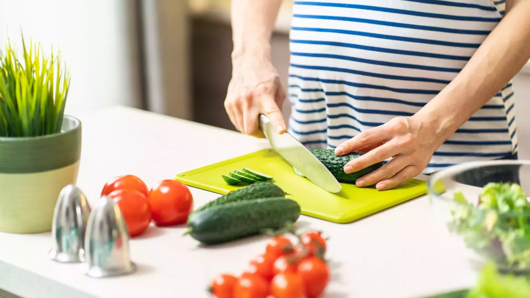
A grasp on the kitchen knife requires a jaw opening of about 0.1 feet.
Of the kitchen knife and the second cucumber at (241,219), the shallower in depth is the second cucumber.
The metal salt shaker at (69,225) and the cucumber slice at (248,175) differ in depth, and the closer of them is the metal salt shaker.
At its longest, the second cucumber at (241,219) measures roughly 0.5 feet.
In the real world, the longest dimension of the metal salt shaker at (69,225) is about 0.3 feet.
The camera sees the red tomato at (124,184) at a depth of 4.1 feet.
